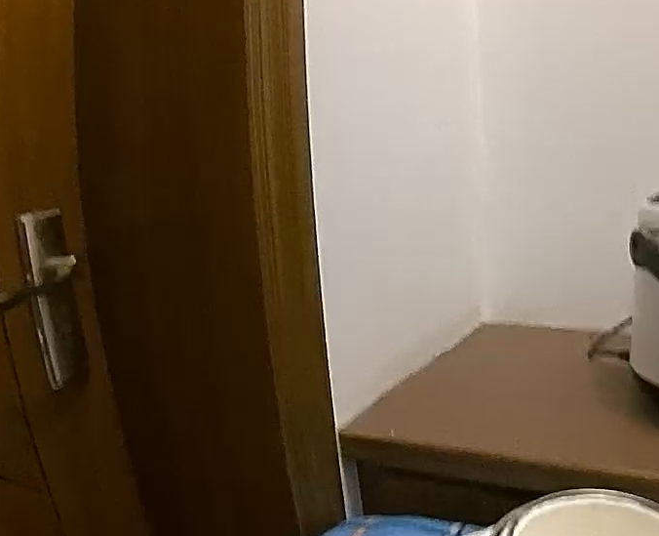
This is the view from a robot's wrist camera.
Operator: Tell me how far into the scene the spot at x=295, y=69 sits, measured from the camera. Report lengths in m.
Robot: 0.445 m.
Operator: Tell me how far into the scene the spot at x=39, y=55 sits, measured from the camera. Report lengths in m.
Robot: 0.478 m.
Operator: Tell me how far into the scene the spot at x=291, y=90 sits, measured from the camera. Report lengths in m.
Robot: 0.442 m.
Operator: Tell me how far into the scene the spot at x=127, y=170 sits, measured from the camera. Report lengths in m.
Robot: 0.491 m.
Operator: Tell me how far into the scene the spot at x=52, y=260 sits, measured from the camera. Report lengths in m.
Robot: 0.493 m.
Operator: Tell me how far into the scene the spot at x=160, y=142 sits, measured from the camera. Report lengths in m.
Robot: 0.464 m.
